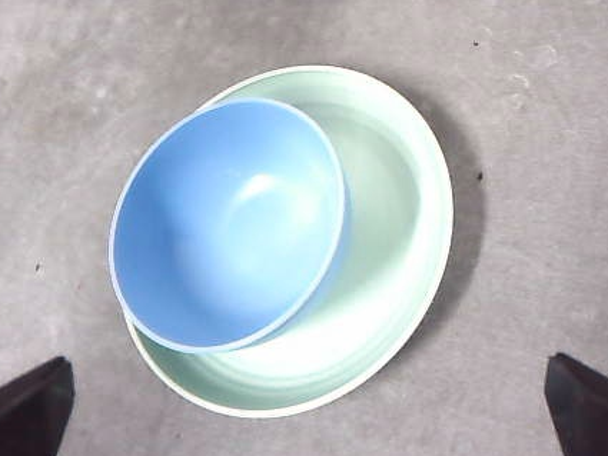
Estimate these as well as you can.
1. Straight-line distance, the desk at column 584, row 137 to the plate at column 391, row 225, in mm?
107 millimetres
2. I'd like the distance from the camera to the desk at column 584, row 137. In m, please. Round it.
0.33 metres
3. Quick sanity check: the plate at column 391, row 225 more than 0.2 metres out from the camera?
yep
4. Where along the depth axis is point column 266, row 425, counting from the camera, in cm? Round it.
34 centimetres
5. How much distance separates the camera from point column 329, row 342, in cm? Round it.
34 centimetres
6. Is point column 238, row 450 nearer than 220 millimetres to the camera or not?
nope
